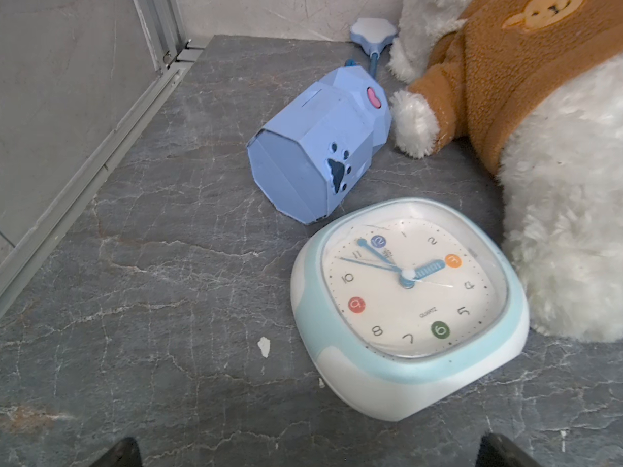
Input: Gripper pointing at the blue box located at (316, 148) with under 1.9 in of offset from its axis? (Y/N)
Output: N
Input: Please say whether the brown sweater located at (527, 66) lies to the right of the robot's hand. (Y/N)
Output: Y
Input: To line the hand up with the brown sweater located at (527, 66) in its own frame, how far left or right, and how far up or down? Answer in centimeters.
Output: right by 12.3 cm, then up by 9.7 cm
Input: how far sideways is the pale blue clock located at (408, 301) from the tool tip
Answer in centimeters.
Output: right by 4.5 cm
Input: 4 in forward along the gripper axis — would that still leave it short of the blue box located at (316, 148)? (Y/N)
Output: Y
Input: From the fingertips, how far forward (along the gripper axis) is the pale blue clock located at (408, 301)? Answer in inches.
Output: 2.7 in
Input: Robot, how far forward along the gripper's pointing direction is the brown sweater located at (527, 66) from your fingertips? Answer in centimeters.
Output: 15.4 cm
